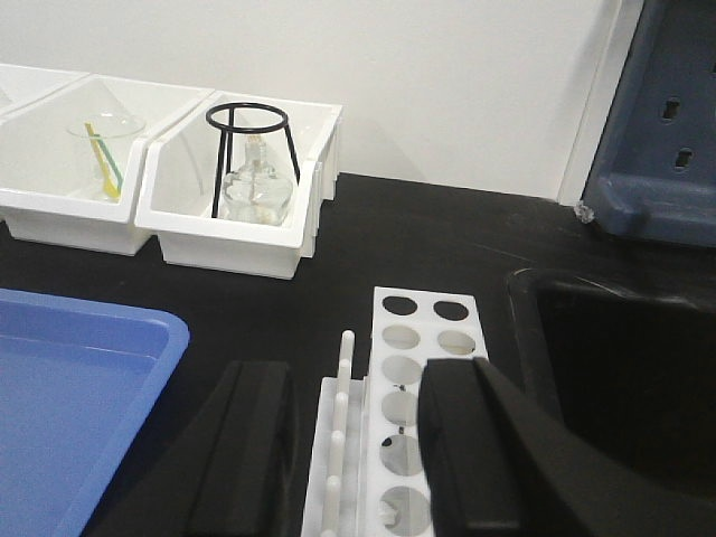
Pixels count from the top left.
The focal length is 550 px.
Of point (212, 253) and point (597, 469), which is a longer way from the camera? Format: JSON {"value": "point (212, 253)"}
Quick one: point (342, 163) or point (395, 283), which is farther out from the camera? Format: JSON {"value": "point (342, 163)"}
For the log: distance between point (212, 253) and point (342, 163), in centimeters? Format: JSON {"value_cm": 28.6}
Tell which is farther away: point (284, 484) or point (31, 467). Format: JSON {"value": "point (31, 467)"}
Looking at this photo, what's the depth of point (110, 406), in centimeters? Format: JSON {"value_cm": 39.2}
